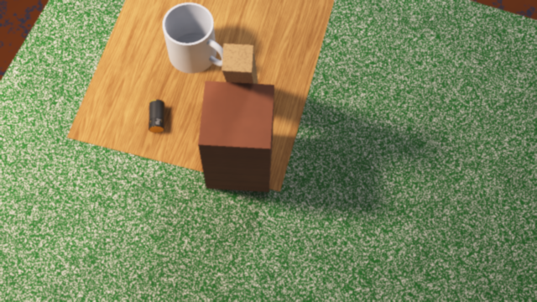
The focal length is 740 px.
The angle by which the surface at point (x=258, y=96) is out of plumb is 90 deg.
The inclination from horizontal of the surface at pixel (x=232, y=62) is 19 deg.
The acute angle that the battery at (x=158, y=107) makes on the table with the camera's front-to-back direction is 4 deg.
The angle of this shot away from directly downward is 25 deg.
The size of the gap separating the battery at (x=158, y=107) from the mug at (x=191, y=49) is 0.073 m.
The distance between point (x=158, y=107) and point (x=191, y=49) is 0.112 m.
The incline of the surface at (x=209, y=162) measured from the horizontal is 90 deg.
